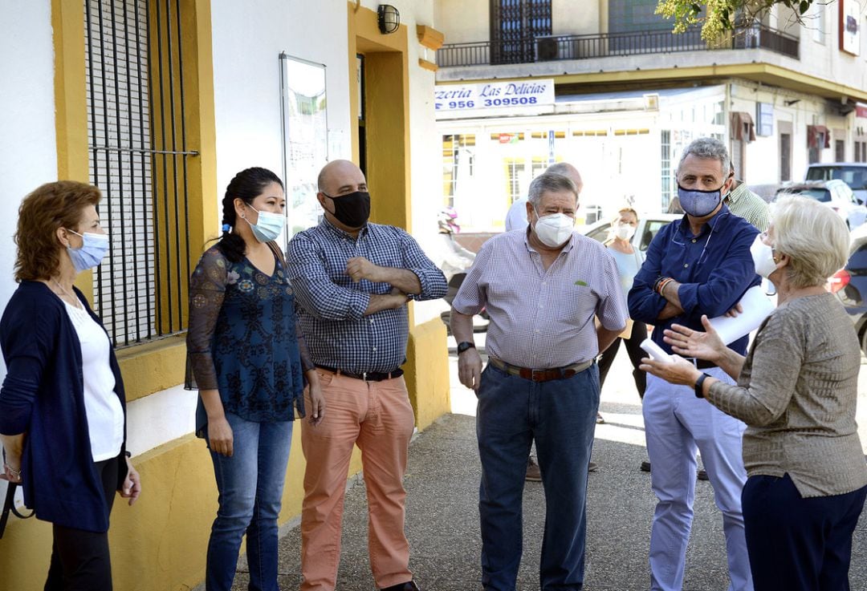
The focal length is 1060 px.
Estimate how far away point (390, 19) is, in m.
7.902
